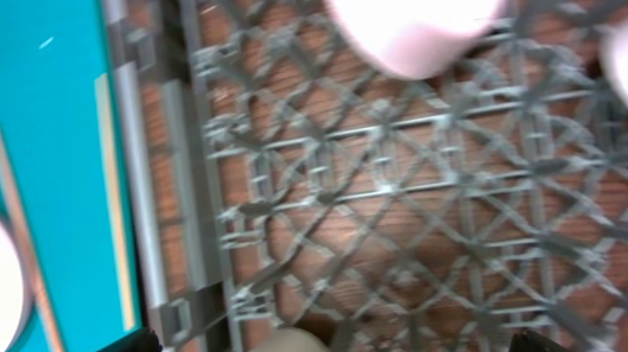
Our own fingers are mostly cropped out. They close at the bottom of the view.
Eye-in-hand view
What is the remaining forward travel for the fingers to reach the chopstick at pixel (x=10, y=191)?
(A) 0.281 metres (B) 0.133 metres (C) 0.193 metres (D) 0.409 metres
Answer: A
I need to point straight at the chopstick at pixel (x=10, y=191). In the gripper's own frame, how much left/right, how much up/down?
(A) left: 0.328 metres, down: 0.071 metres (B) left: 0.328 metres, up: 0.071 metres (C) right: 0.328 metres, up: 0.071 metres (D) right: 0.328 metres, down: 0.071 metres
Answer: A
